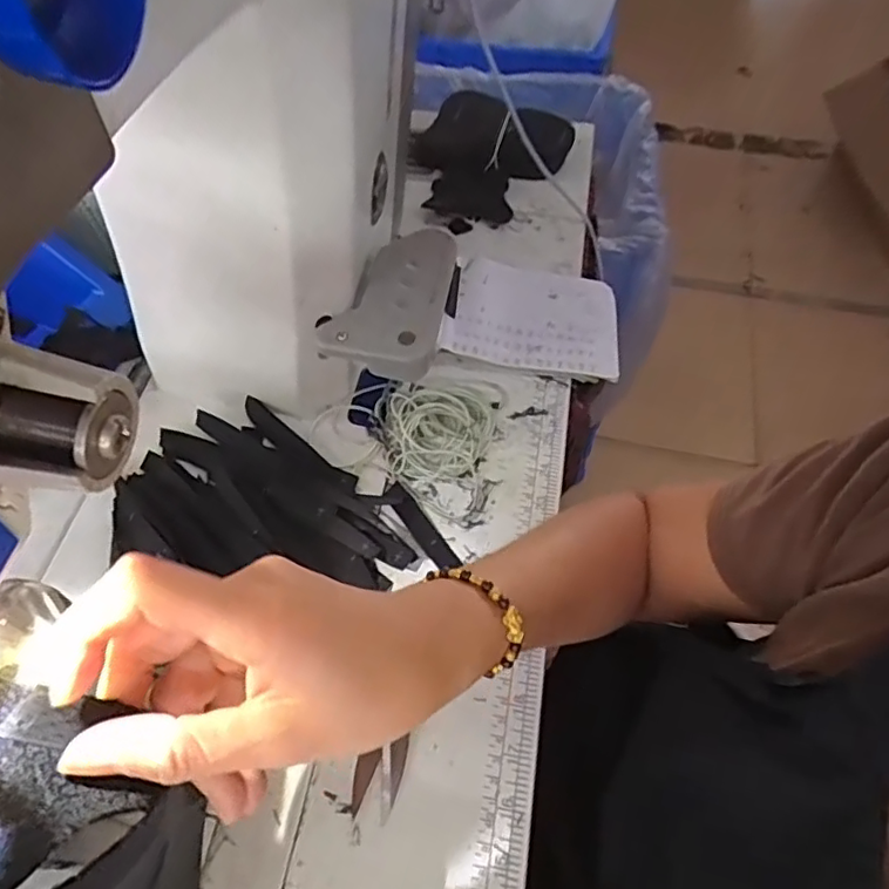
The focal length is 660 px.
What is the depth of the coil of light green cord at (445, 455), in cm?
46.6
